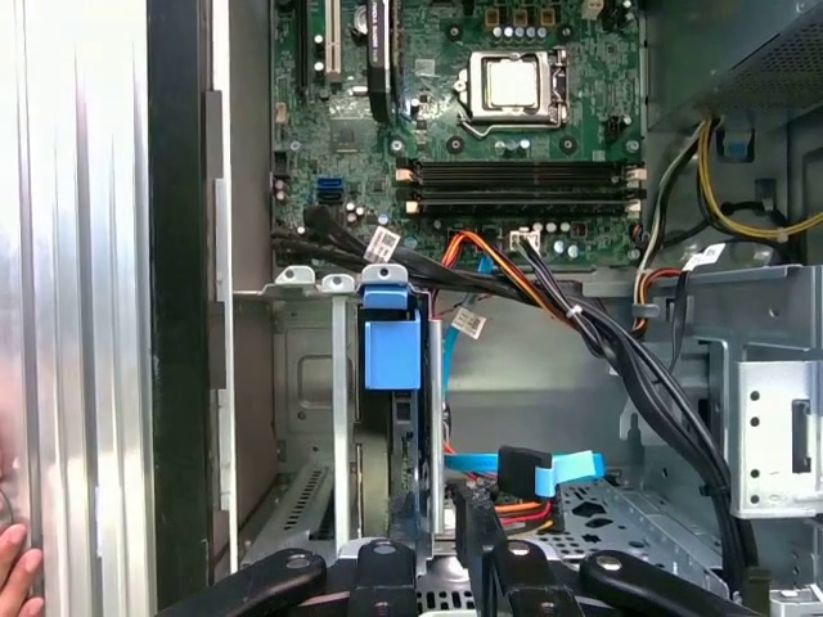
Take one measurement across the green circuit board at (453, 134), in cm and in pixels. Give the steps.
Physical span ~ 24.6 cm
Edges: (273, 134), (642, 134)
Span in the image = 642 - 273 = 369 px
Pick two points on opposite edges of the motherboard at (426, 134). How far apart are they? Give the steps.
Physical span ~ 24.6 cm
Edges: (273, 134), (642, 134)
Span in the image = 642 - 273 = 369 px
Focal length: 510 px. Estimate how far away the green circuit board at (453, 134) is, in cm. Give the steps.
Distance from the camera = focal length * physical span / span in the image = 510 * 24.6 / 369 = 34.0 cm
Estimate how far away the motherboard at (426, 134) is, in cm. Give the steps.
Distance from the camera = focal length * physical span / span in the image = 510 * 24.6 / 369 = 34.0 cm
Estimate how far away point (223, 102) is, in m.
0.182
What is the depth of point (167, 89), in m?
0.175
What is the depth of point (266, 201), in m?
0.318
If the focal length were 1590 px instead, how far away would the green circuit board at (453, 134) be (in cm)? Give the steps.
Distance from the camera = focal length * physical span / span in the image = 1590 * 24.6 / 369 = 106.0 cm
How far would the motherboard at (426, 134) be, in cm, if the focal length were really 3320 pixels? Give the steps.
Distance from the camera = focal length * physical span / span in the image = 3320 * 24.6 / 369 = 221.3 cm
